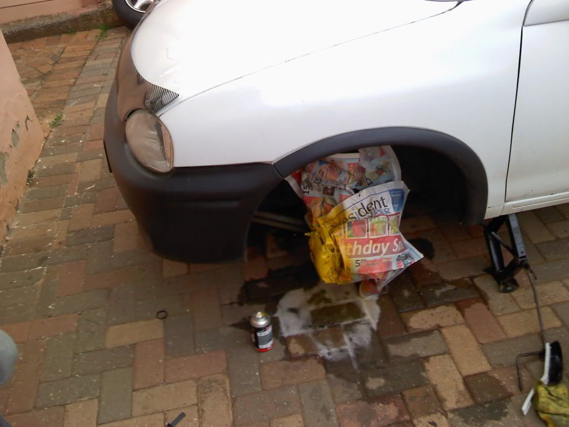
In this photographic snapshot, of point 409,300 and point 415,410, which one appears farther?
point 409,300

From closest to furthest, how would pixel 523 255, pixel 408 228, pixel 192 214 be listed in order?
pixel 192 214 → pixel 523 255 → pixel 408 228

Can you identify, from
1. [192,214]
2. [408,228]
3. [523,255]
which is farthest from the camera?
[408,228]

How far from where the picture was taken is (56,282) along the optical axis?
2.64 m

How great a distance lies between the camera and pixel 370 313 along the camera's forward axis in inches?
92.5

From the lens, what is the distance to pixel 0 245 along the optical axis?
2.90m

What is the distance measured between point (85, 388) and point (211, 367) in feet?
1.83

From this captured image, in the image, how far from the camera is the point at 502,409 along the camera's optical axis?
1958 mm

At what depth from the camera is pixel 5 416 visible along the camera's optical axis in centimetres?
207

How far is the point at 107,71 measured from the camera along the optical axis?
4730 mm

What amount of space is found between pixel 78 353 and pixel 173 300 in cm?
50

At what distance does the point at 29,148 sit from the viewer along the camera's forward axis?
3457mm

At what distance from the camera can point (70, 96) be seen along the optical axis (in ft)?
14.4

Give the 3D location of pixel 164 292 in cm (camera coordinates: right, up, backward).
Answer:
(-64, -42, -254)

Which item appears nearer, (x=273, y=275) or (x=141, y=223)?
(x=141, y=223)

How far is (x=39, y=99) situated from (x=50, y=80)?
1.39ft

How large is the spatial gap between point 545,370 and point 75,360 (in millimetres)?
2096

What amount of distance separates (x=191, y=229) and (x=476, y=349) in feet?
4.54

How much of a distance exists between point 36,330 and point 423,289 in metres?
1.96

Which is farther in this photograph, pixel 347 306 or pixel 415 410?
pixel 347 306

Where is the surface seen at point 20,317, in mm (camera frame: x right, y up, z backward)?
(-1359, -536, -2471)

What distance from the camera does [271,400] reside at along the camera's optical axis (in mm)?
2039

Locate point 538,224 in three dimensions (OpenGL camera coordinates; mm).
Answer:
(1472, -66, -2781)
